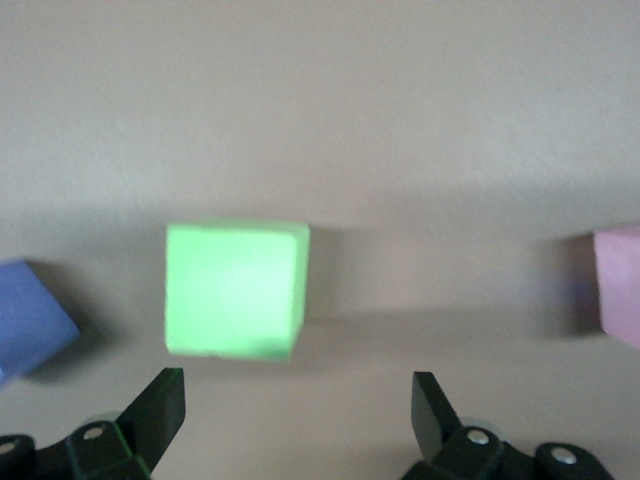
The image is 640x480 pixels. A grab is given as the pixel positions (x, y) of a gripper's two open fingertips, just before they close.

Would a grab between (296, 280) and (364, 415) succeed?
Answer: No

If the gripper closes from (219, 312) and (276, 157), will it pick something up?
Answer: No

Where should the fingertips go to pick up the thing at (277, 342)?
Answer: [[162, 282], [327, 278]]

